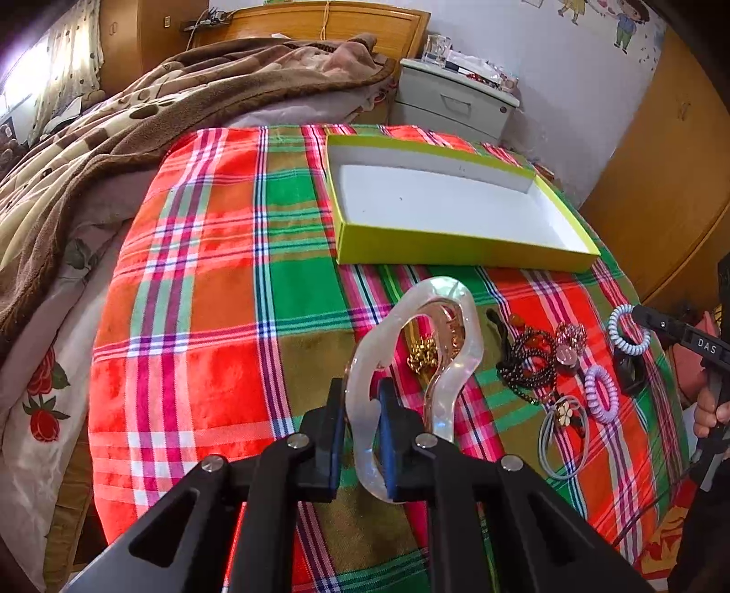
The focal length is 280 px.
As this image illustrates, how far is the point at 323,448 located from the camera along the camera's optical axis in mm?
74

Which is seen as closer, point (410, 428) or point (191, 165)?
point (410, 428)

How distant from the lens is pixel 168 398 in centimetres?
11.2

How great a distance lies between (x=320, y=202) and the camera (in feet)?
0.736

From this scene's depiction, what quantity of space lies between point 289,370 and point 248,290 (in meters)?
0.059

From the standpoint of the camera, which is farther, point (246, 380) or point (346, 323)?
point (346, 323)

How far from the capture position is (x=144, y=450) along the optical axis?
0.093m

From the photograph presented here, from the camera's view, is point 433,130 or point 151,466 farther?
point 433,130

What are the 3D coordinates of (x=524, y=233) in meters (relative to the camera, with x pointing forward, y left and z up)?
(0.258, -0.168, 0.069)

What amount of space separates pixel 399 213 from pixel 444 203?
0.057m

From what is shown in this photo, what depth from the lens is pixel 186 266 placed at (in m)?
0.163

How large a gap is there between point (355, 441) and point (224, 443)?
0.212ft

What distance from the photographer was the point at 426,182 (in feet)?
0.894

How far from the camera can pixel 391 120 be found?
85.1 centimetres

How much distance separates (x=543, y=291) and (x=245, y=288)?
0.236 metres

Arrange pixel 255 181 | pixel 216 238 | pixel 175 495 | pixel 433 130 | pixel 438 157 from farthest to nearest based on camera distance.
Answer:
pixel 433 130 > pixel 438 157 > pixel 255 181 > pixel 216 238 > pixel 175 495

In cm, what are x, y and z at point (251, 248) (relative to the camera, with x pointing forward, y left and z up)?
(18.2, 7.8, 3.4)

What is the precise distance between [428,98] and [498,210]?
2.434ft

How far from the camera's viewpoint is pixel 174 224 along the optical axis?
183 mm

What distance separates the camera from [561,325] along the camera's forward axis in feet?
0.610

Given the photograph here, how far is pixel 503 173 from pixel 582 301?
18.5 cm

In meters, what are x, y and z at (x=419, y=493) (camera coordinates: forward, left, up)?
(0.062, -0.015, -0.054)

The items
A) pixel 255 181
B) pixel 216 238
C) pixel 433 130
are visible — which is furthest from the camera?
pixel 433 130
